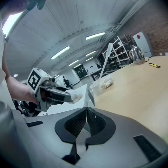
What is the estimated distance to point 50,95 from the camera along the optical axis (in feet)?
0.49

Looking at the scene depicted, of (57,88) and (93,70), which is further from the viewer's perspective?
(93,70)

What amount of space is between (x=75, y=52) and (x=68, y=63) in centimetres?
163.8

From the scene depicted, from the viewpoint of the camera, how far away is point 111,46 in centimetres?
16.2

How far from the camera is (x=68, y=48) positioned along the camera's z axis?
87.72 inches

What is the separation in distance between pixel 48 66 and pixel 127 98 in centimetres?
490.3

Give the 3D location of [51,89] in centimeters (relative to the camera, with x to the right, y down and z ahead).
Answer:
(-11.0, 1.8, 15.1)

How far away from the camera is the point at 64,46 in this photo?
238.3 centimetres

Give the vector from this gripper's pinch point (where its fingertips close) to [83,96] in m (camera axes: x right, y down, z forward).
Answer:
(0.000, 0.052, 0.315)

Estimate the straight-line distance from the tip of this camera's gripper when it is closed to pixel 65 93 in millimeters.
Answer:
83

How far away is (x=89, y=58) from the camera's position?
16.462ft

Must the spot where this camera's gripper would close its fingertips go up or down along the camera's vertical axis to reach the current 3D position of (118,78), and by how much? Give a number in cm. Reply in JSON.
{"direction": "up", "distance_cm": 9.8}

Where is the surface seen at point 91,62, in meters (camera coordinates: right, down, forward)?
(0.883, -2.401, 5.217)

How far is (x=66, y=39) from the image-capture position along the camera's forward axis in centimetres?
188.9

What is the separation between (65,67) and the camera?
5077 millimetres

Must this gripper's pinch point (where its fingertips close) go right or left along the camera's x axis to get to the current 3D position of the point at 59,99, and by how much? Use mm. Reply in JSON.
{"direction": "left", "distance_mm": 80}

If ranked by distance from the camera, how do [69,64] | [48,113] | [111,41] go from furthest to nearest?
[69,64]
[111,41]
[48,113]

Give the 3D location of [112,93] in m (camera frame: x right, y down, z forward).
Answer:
(0.165, 0.054, 0.255)

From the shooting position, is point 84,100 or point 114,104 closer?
point 114,104

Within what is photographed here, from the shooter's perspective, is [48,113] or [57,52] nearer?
[48,113]

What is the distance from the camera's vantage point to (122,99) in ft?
0.58

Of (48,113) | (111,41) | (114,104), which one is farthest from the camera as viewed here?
(111,41)

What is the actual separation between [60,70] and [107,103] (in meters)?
5.82

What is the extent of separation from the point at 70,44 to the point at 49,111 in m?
3.47

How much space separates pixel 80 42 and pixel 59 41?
152.9cm

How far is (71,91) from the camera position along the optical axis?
172 millimetres

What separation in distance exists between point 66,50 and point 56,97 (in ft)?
12.62
